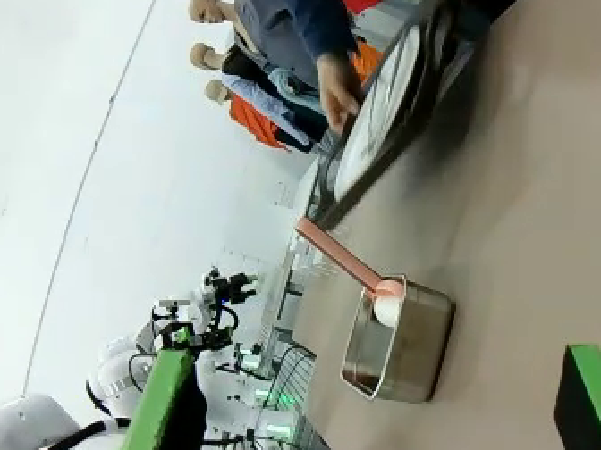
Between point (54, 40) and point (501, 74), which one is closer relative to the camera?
point (501, 74)

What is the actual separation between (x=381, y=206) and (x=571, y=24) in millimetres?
570

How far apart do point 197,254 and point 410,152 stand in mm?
3027

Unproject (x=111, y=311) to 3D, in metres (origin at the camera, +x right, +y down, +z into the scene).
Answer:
(-1.132, 0.518, 3.751)

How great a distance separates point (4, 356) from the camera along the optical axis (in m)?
3.56

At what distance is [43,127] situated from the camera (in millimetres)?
3666

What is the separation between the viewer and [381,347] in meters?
0.76

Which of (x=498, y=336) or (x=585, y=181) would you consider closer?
(x=585, y=181)

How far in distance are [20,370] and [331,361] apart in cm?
309.6

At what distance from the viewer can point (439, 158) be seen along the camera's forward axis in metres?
0.83

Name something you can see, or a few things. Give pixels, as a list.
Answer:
- plate [394,106]

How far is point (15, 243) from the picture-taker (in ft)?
11.81

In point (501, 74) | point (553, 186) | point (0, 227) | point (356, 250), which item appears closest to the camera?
point (553, 186)

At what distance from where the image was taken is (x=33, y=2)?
365.8cm

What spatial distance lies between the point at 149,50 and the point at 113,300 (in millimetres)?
1523

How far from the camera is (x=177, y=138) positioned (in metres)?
3.88

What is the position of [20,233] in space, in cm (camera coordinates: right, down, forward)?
(-166.4, 6.1, 361.0)

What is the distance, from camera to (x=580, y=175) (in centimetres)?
44.6
